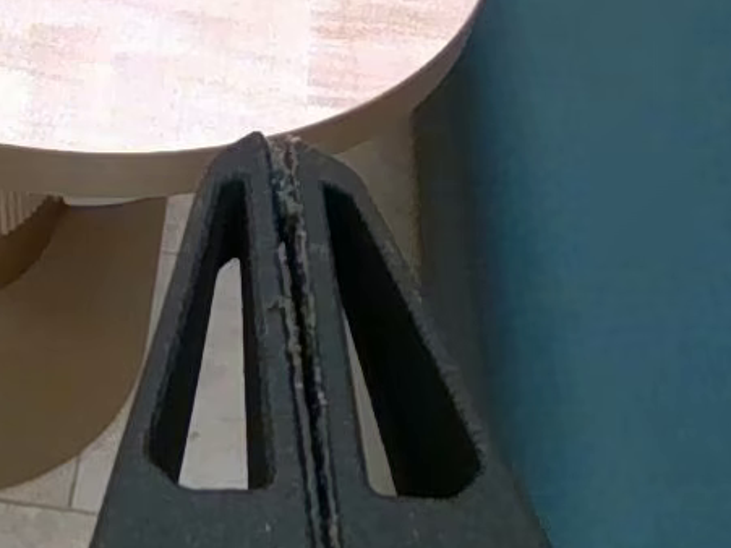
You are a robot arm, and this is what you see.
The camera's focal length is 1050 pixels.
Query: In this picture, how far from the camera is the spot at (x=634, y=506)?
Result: 62.3 centimeters from the camera.
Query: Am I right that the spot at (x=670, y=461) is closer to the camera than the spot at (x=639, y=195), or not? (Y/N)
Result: Y
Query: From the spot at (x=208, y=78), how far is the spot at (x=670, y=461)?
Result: Straight line: 43.0 centimeters.
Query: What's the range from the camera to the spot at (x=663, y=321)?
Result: Estimated at 71.1 centimeters.
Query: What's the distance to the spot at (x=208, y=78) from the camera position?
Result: It's 31.9 centimeters away.
